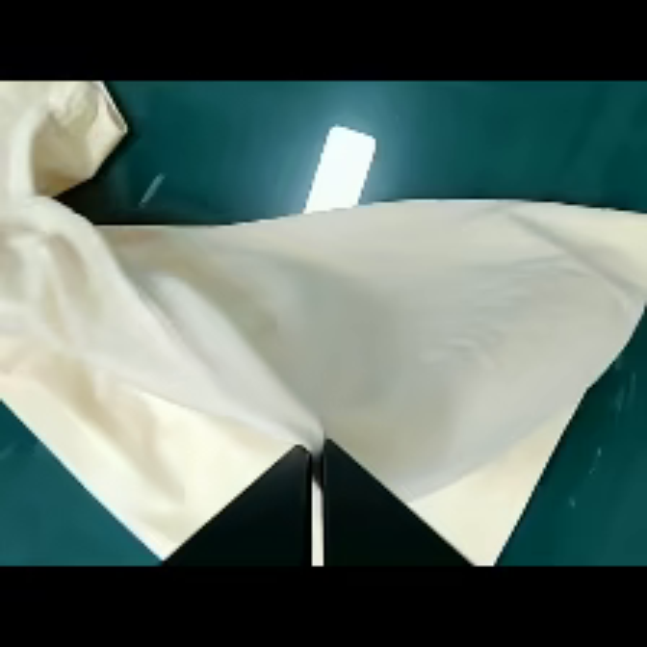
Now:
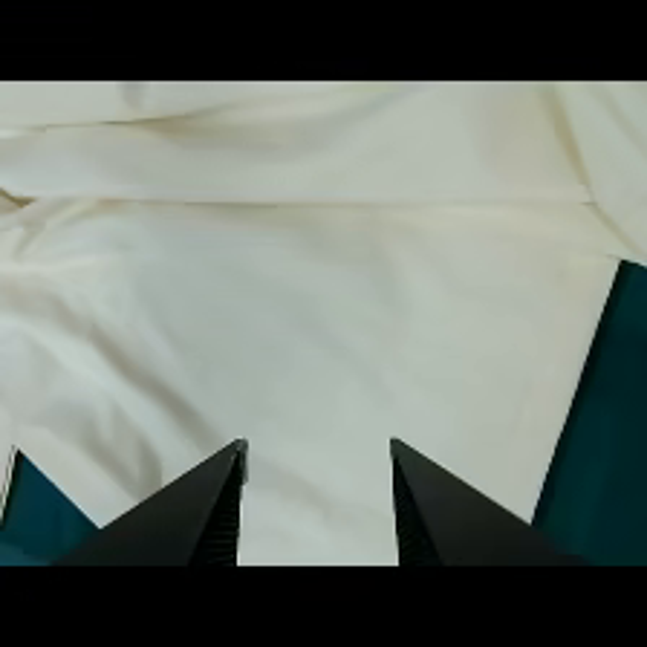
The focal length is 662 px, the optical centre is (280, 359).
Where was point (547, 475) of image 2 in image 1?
[545, 464]
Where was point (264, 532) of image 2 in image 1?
hidden
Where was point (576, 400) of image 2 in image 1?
[583, 403]
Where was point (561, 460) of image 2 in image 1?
[560, 453]
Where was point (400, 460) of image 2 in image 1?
on the gripper
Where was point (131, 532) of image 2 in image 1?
on the gripper
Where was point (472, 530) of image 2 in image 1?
on the gripper
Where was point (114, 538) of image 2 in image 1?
on the gripper
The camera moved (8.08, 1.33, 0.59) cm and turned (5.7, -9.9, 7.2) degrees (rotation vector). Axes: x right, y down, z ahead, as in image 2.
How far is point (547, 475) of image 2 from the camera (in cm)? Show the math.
Match in image 1: (545, 464)
Lens distortion: small
Without the rotation = (545, 464) rotated by (-5.7, 9.9, -7.2) degrees = (713, 500)
Parallax in x = 713 - 547 = 166 px
Pixels from centre = 713 - 280 = 433 px
Depth = (focal length * move right - pixels from centre * move ahead) / parallax = (662 * 8.08 - 433 * 0.59) / 166 = (5348.96 - 255.47) / 166 = 5093.49 / 166 = 30.7 cm
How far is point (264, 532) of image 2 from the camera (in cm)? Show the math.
Match in image 1: hidden, so can't triangulate
Estimated depth: about 38.8 cm
